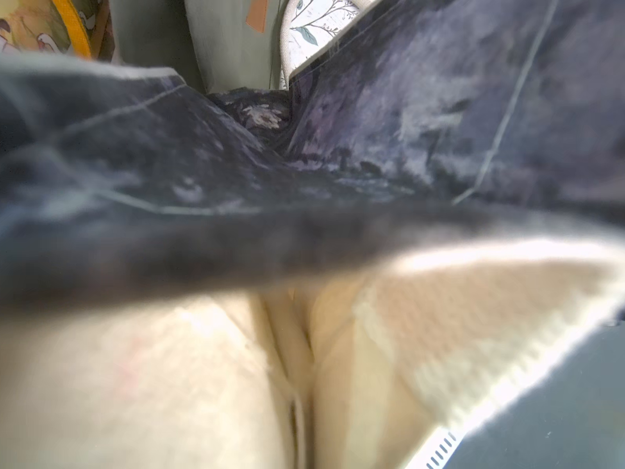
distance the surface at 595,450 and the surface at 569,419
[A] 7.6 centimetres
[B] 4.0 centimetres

A

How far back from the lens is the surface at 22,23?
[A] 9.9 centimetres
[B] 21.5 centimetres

B

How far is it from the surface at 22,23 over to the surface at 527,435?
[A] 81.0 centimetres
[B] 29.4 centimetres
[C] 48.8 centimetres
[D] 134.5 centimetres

A

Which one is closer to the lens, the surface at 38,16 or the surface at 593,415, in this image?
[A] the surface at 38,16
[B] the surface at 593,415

A

